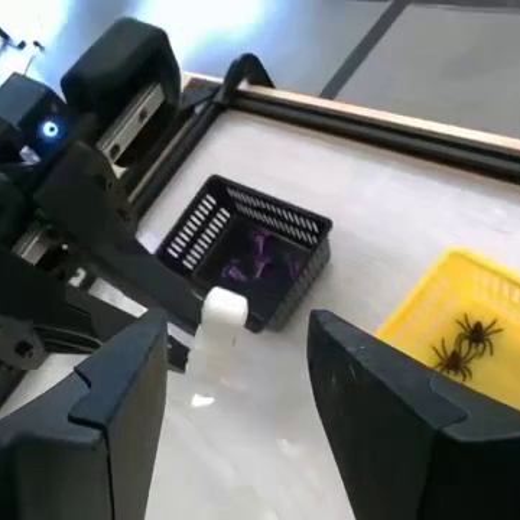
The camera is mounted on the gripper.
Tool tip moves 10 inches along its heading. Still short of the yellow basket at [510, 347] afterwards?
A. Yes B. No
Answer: B
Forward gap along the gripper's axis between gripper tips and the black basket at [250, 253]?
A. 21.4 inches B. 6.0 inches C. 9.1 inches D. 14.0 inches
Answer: D
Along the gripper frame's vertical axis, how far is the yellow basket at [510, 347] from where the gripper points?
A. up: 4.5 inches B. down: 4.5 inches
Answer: B
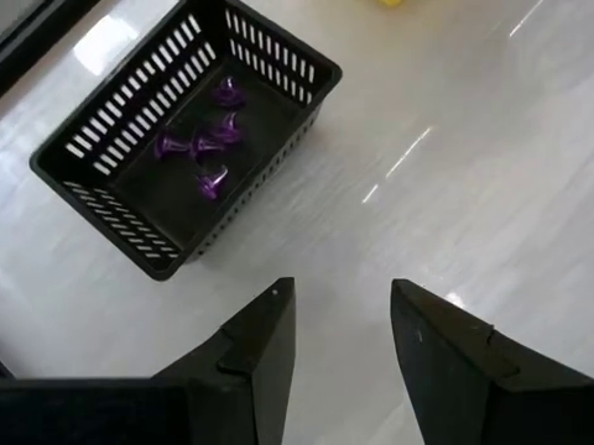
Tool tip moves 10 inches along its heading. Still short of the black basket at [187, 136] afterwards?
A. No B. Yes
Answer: A
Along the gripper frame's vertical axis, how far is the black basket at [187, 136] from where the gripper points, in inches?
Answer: up: 0.8 inches
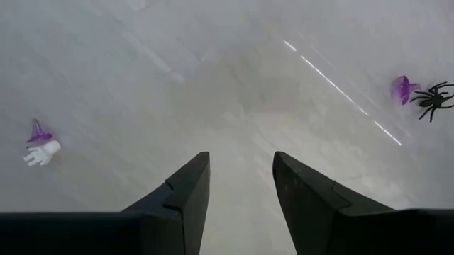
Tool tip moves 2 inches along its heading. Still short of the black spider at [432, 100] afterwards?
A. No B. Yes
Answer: B
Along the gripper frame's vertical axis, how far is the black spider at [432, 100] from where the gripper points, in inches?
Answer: up: 0.3 inches
